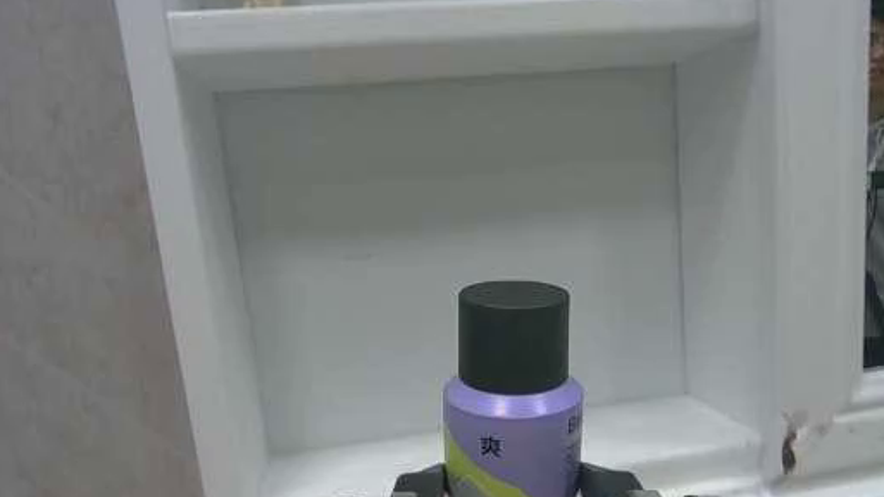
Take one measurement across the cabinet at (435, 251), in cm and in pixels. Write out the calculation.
Actual size ≈ 32.0 cm
Endpoints: (166, 277), (863, 212)
Size in the image = sqrt((863 - 166)^2 + (277 - 212)^2) = 700 px
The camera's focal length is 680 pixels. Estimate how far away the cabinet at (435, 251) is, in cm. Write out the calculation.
Distance = focal length * actual size / size in the image = 680 * 32.0 / 700 = 31.1 cm
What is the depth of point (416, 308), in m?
0.404
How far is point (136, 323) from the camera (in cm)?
37.9
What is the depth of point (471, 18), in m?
0.291
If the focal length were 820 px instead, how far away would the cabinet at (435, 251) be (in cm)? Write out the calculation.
Distance = focal length * actual size / size in the image = 820 * 32.0 / 700 = 37.5 cm
